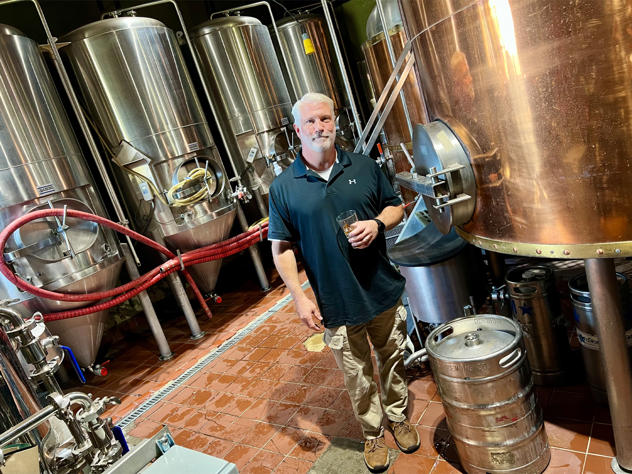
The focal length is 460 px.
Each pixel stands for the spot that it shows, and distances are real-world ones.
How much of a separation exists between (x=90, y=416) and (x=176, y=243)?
3.13 meters

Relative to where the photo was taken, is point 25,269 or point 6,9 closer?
point 25,269

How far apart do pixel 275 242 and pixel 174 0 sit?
3984 mm

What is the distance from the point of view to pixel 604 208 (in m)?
1.52

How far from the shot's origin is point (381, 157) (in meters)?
6.10

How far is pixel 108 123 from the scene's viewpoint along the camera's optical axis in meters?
4.56

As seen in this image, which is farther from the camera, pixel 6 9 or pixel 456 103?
pixel 6 9

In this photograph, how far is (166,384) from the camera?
4113 mm

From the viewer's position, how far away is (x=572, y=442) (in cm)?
222

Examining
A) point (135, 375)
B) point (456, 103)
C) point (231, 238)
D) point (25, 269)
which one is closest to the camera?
point (456, 103)

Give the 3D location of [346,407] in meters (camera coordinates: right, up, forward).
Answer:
(0.20, -1.11, 3.00)

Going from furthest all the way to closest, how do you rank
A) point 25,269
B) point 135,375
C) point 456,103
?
1. point 135,375
2. point 25,269
3. point 456,103

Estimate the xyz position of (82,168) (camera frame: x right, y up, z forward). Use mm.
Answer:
(-2206, 651, 4359)

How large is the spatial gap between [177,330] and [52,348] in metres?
1.64

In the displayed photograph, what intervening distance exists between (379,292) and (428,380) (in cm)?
104

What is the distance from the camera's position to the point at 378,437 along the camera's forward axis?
246cm

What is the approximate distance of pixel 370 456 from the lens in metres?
2.40

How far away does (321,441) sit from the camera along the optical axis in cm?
275

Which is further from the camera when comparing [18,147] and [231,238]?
[231,238]

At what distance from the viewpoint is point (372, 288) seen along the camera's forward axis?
2.32 metres

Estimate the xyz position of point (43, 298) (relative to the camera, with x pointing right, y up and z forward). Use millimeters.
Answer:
(-2302, -524, 3896)

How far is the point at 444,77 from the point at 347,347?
135cm

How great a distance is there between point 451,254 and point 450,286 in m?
0.21
